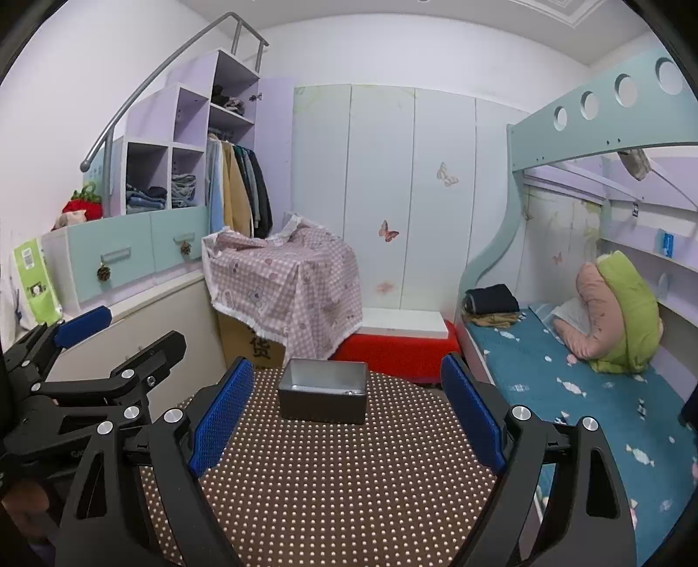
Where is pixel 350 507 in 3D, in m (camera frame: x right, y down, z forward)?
(0.009, 0.273, 0.259)

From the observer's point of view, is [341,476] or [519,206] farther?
[519,206]

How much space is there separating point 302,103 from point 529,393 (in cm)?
201.2

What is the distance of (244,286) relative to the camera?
104.4cm

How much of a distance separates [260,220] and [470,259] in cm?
132.0

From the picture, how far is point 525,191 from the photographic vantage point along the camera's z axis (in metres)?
1.364

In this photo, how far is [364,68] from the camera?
51.68 inches

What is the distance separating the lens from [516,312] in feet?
4.437

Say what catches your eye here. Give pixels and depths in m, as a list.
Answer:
- box [323,397]: 0.395 m

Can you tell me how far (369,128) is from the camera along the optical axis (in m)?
1.450

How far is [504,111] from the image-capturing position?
1229 mm

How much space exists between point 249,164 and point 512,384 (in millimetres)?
1710

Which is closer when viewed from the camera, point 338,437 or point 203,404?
point 203,404

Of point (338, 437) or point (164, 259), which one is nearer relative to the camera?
point (338, 437)

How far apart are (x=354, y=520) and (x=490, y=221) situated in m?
1.698

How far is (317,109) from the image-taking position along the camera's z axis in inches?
57.11

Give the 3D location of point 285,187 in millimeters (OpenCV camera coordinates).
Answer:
(-363, -645, 1580)

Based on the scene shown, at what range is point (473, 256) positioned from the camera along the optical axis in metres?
1.575
